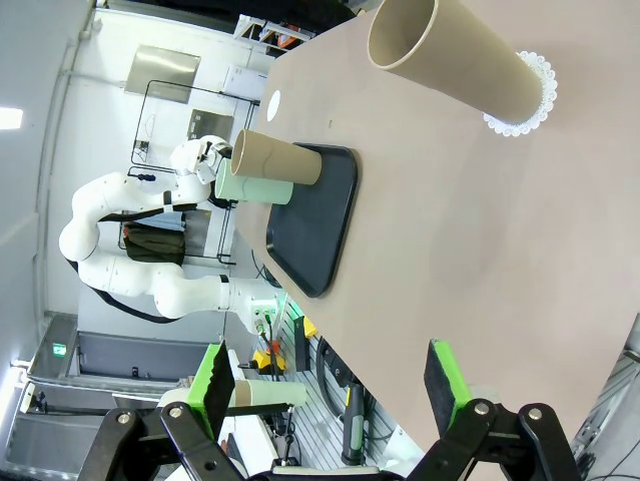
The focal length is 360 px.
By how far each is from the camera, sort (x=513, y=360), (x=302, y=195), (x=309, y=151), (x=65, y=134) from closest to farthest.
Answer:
(x=513, y=360), (x=309, y=151), (x=302, y=195), (x=65, y=134)

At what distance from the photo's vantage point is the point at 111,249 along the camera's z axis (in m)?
3.91

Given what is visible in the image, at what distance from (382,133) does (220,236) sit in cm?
421.3

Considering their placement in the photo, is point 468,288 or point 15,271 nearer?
point 468,288

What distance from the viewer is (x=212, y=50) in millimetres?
3841

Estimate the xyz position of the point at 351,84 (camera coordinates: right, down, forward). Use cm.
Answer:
(5.7, -28.7, 62.6)

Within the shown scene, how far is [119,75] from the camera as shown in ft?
11.28

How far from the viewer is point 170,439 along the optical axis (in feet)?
0.28

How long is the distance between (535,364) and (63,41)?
4.38 m

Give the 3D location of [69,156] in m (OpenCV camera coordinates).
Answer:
(-2.871, -0.981, 3.394)

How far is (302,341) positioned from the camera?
94.8 cm

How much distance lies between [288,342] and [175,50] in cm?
398.3

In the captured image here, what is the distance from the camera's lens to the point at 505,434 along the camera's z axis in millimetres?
84

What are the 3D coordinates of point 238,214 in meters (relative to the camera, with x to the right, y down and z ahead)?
(-0.272, -0.086, 1.197)

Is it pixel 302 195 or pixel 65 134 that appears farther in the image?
pixel 65 134

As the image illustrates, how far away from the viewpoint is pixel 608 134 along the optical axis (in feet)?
0.73

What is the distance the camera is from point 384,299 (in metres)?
0.47

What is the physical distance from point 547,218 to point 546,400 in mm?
158

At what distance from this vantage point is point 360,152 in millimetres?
569

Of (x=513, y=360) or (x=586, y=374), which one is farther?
(x=513, y=360)

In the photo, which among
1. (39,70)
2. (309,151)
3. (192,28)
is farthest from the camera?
(192,28)

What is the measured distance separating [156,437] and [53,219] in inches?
180.18

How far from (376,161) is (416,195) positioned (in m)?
0.11
